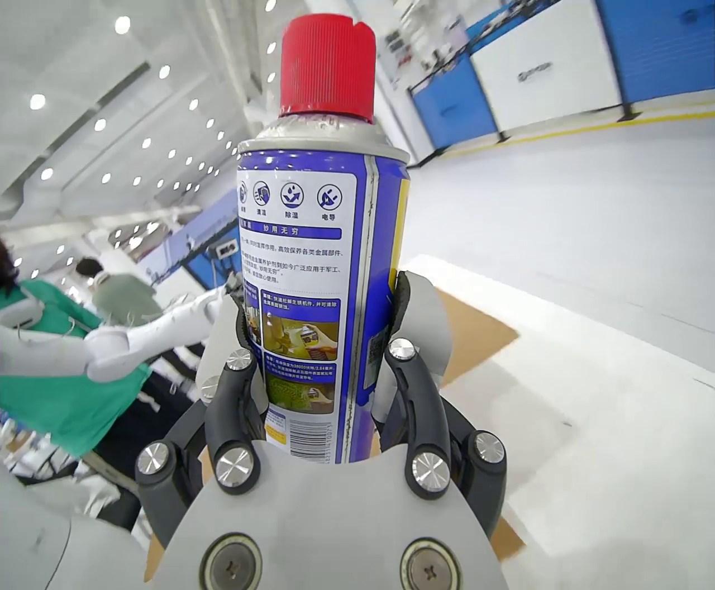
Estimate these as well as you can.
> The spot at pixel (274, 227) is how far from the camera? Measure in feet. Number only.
0.3
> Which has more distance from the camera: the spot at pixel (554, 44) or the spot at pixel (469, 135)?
spot at pixel (469, 135)
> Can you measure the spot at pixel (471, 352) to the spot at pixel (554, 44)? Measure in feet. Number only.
10.8
